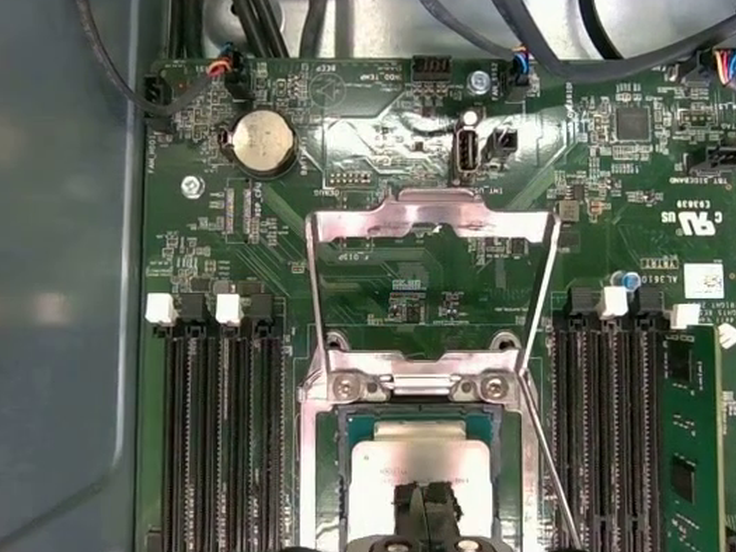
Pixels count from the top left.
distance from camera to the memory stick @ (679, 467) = 0.159 meters
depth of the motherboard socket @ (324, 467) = 0.176 meters
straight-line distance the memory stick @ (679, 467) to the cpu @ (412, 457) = 0.079 meters
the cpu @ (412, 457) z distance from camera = 0.169 meters
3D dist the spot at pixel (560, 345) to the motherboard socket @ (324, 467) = 0.084 meters
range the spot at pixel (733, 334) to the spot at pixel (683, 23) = 0.114 meters
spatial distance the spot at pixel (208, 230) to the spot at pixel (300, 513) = 0.095 meters
